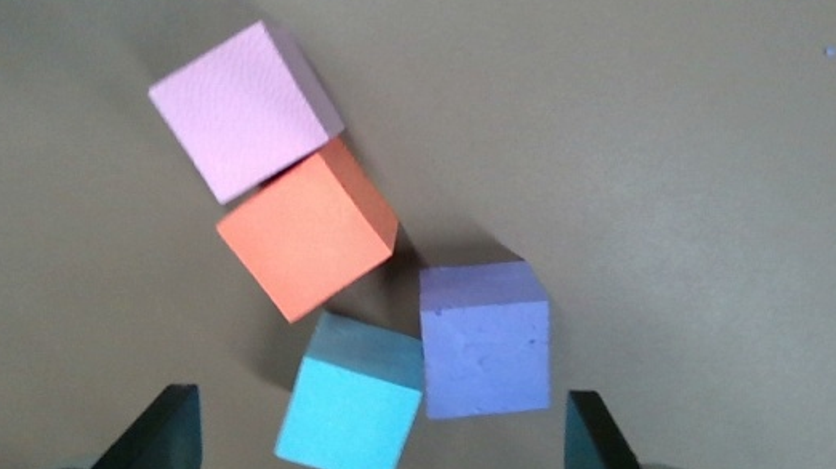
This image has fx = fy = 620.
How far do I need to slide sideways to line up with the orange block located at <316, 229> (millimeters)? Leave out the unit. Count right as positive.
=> -40
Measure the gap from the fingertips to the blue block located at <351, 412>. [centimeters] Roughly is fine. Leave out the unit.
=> 16
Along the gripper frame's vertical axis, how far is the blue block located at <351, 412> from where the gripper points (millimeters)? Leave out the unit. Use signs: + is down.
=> 63
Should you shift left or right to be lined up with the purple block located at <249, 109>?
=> left
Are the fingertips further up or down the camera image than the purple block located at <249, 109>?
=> down
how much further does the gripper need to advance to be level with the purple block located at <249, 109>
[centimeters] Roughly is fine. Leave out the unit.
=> 12
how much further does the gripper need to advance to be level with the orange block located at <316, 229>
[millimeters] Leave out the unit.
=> 131
